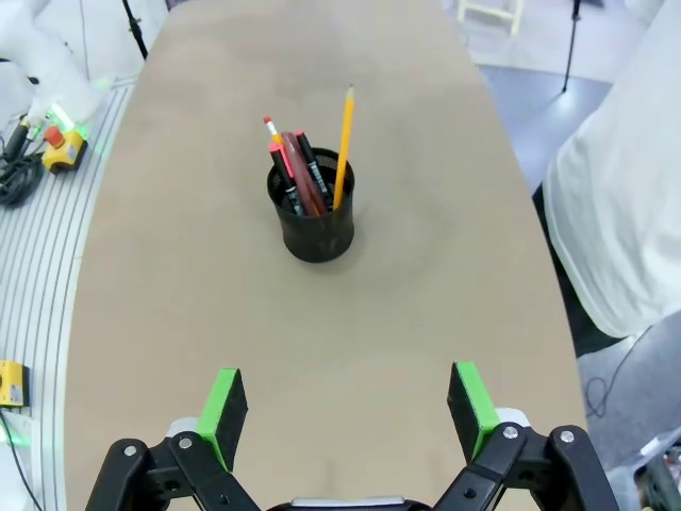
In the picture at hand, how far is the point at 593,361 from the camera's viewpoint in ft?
4.177

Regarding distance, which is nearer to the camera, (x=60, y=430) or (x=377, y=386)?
(x=377, y=386)

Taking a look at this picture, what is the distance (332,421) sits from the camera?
35.9cm

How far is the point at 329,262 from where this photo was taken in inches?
16.94

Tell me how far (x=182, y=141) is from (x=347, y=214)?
1.000 feet

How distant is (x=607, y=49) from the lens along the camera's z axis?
2.203m

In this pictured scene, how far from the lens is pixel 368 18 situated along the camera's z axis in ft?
2.103

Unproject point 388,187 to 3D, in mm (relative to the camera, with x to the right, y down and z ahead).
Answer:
(61, -94, 470)

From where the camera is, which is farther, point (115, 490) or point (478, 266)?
point (478, 266)

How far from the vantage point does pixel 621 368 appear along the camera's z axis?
1.250m

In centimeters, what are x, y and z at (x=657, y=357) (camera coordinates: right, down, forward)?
(139.7, 41.2, 125.5)

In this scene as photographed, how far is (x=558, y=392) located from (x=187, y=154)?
0.558 m

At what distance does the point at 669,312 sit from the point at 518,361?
0.967 ft

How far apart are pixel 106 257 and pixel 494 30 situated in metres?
2.751

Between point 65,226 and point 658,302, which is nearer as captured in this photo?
point 658,302

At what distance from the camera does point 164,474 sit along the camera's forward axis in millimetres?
86

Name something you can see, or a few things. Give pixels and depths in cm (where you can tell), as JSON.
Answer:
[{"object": "orange-yellow pencil", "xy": [346, 132]}, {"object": "reddish-brown pencil", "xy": [300, 176], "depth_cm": 36.9}]

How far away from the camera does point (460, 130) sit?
1.679 feet
